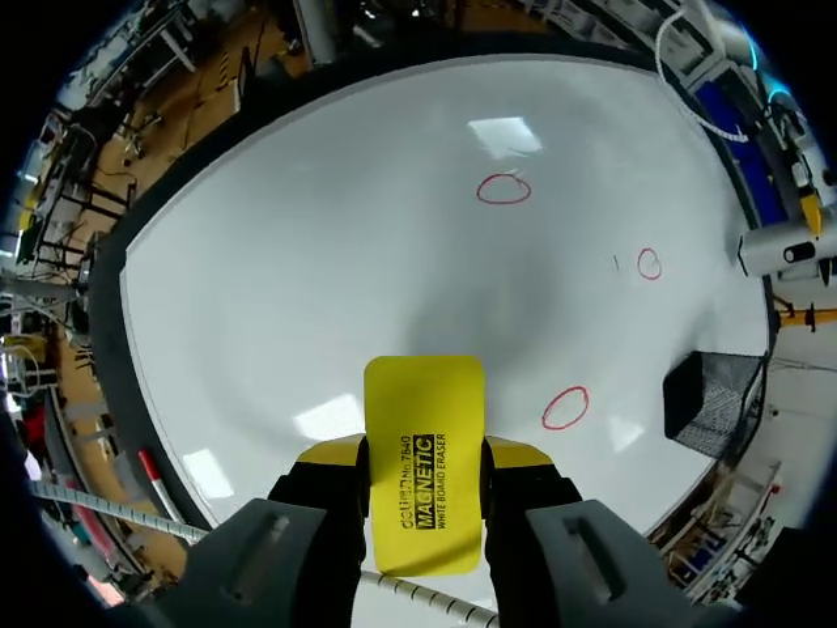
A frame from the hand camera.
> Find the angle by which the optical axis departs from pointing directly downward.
roughly 2°
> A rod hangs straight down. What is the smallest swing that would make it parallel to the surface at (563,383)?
roughly 90°
